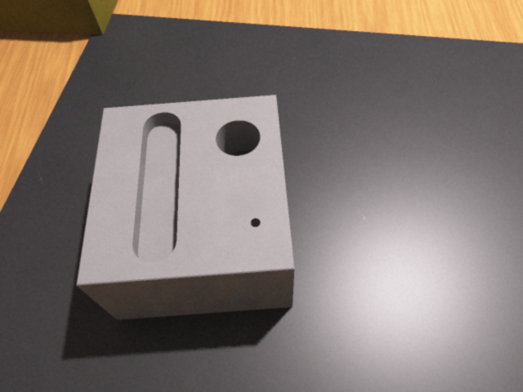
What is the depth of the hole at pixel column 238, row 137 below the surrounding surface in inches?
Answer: about 1 inch
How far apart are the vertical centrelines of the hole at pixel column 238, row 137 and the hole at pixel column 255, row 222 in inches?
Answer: about 2 inches
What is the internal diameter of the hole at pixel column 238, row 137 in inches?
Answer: about 1 inch
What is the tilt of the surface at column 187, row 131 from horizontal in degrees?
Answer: about 0°
